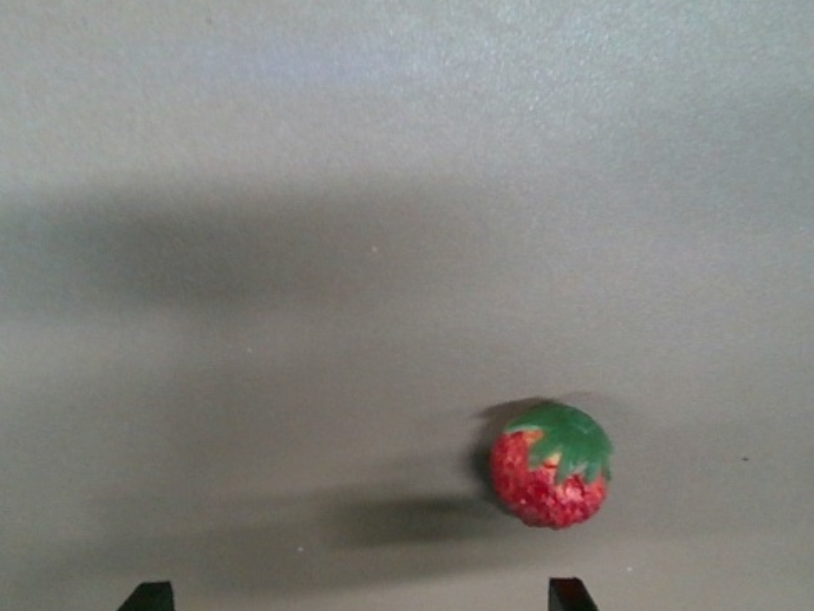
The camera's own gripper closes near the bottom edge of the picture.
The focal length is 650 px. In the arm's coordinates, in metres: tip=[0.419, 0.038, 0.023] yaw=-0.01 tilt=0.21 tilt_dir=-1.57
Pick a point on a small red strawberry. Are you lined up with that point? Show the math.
Small red strawberry: at (553, 451)
Where the gripper would land: (368, 527)
Offset right in the picture ≈ 0.048 m
Offset up in the picture ≈ 0.036 m
Picture right, in the arm's axes = (cos(yaw), sin(yaw)) = (cos(-0.01), sin(-0.01)) = (1.000, -0.010)
Picture up, in the arm's axes = (-sin(yaw), cos(yaw)) = (0.010, 1.000)
Move = offset right · picture right + offset up · picture up = 0.048 · (1.000, -0.010) + 0.036 · (0.010, 1.000) = (0.048, 0.036) m
New position = tip + move = (0.419, 0.038) + (0.048, 0.036) = (0.467, 0.074) m
Distance to move = √(0.048² + 0.036²) = 0.060 m
Lined up (within 0.02 m)? 0.060 ≥ 0.02, so no
